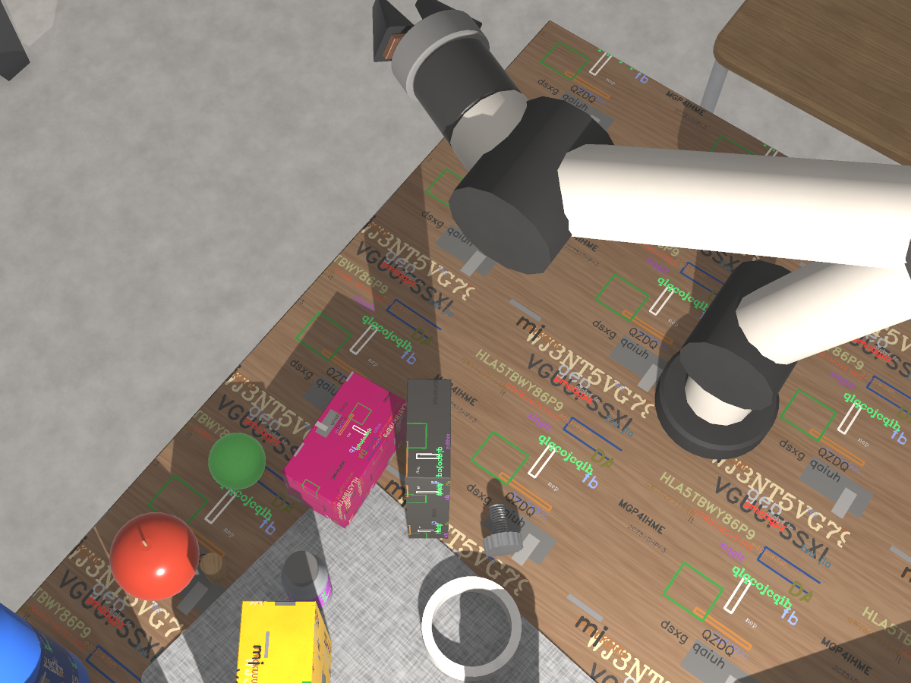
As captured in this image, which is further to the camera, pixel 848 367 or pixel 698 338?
pixel 848 367

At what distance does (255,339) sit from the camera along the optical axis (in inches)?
90.62

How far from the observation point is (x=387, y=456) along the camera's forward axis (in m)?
1.187

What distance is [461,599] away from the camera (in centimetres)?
115.0

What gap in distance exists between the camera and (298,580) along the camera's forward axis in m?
1.059

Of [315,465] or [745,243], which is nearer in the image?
[745,243]

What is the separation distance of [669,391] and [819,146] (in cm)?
149.6

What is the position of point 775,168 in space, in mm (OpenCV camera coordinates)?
(225, -121, 828)

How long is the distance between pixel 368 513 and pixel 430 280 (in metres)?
0.275

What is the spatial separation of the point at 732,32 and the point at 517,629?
4.338ft

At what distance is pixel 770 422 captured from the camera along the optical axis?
1.202 metres

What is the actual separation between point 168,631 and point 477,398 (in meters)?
0.387

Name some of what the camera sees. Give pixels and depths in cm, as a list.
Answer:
- box [347, 449]: 113.9 cm

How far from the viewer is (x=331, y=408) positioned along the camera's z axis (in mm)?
1157

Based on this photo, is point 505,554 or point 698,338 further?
point 505,554

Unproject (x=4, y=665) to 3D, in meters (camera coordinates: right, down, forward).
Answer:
(-0.342, 0.246, 0.895)

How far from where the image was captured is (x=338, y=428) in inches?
45.20

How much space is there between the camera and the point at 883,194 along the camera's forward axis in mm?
794
